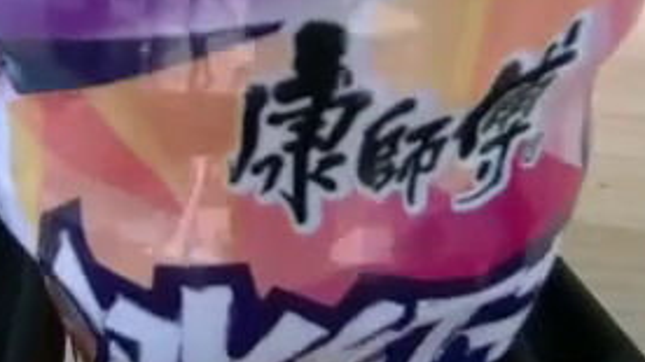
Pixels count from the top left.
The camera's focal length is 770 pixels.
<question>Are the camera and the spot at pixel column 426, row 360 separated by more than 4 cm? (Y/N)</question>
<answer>Y.</answer>
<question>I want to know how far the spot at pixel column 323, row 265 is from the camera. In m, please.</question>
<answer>Close to 0.066 m.</answer>
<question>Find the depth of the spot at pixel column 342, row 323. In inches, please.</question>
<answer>Close to 2.7 in.</answer>
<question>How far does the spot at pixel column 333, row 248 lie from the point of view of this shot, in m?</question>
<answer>Its depth is about 0.065 m.</answer>
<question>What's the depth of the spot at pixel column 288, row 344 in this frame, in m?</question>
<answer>I'd say 0.070 m.</answer>
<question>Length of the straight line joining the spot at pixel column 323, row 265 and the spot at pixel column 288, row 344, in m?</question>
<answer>Around 0.009 m, point to point.</answer>
